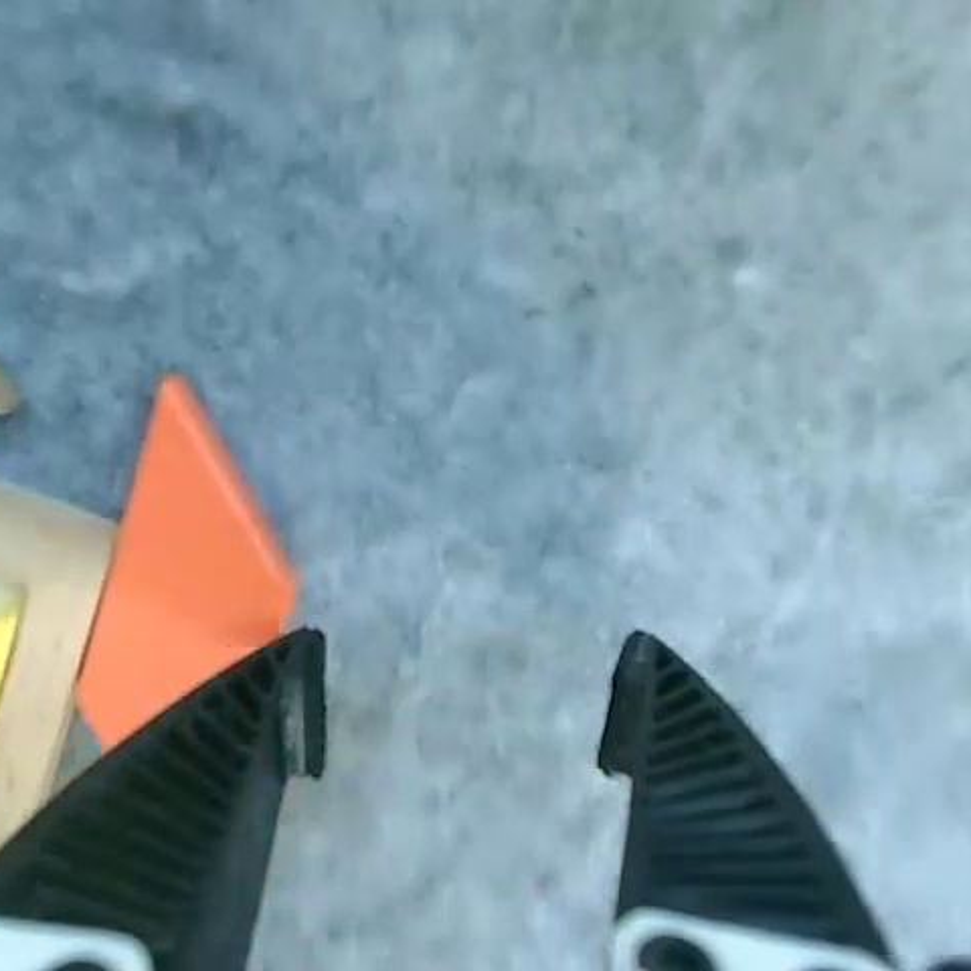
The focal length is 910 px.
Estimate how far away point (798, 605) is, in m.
0.131
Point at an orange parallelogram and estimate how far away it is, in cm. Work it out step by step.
Pixel: (201, 587)
Endpoints: (114, 555), (292, 603)
Apparent size = √((292 - 114)² + (603 - 555)²) = 184 px
Physical size ≈ 2.5 cm
Distance from the camera = focal length × physical size / apparent size = 910 × 2.5 / 184 = 12.4 cm
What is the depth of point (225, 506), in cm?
12.3
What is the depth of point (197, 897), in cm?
8.1
